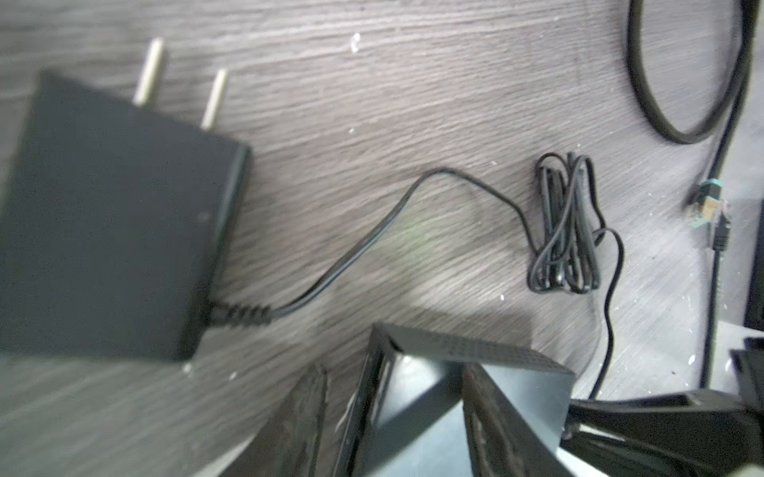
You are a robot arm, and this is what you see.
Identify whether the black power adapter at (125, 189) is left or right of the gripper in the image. Hmm, left.
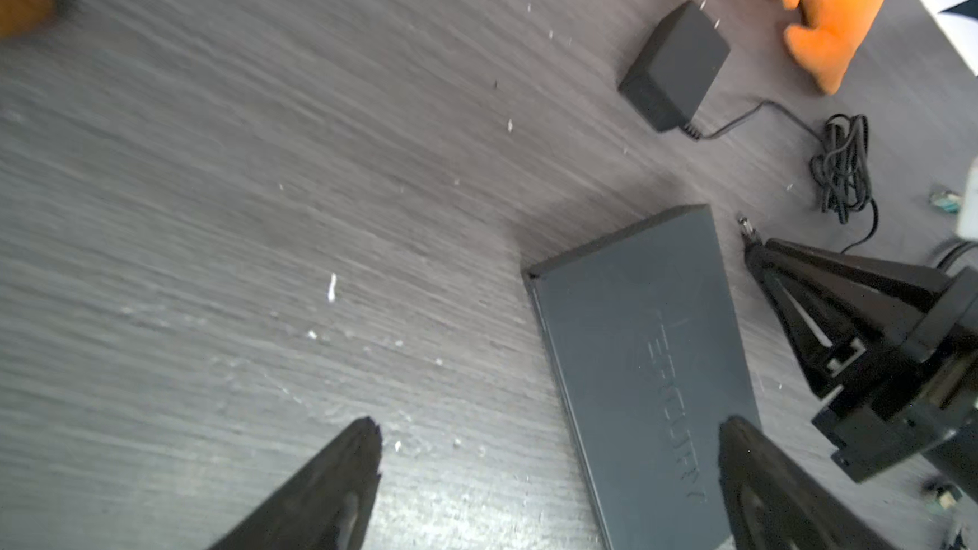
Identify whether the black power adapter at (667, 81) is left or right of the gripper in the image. Hmm, right.
